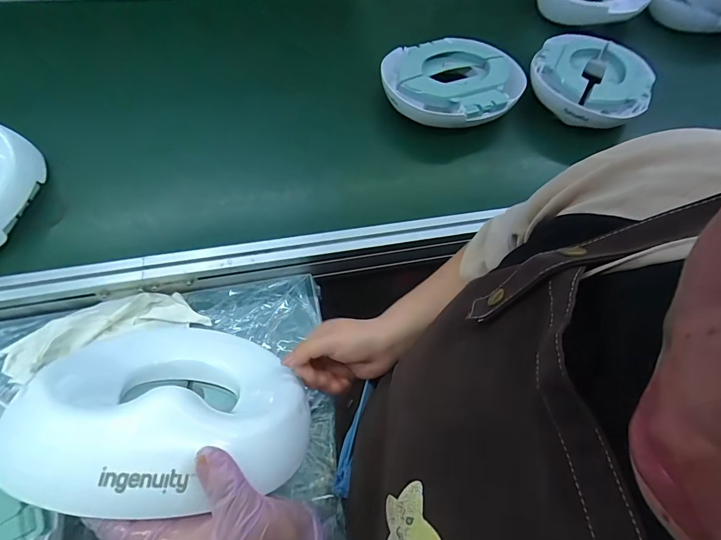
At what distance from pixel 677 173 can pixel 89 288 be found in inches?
25.78

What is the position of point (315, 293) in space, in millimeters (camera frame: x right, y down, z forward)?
(-71, 37, 606)

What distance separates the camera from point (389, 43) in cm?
120.9

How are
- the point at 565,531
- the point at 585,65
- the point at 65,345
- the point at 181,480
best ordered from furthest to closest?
1. the point at 585,65
2. the point at 65,345
3. the point at 181,480
4. the point at 565,531

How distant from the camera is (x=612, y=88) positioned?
2.452 feet

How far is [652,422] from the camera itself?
0.288 feet

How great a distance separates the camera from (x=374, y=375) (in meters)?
0.43

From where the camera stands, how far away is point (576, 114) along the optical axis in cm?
73.9

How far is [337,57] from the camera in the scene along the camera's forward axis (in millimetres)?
1247

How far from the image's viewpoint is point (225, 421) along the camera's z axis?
289 mm

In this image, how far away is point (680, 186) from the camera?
0.21 meters

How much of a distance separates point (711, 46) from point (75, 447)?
144.2cm

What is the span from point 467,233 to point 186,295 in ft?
1.48

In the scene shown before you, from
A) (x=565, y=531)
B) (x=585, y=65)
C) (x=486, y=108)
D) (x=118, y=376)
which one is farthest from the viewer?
(x=585, y=65)

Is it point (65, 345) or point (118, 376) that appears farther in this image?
point (65, 345)

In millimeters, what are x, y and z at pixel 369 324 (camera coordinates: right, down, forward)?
(10, 60, 418)

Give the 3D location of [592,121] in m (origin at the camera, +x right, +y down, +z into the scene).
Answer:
(0.450, -0.289, 0.743)

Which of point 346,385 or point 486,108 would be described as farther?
point 486,108

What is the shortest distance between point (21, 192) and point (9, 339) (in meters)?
0.22

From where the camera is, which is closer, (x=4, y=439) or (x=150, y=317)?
(x=4, y=439)

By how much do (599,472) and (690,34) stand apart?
1.21 m

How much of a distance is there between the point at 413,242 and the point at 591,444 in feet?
1.45

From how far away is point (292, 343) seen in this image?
55.5cm
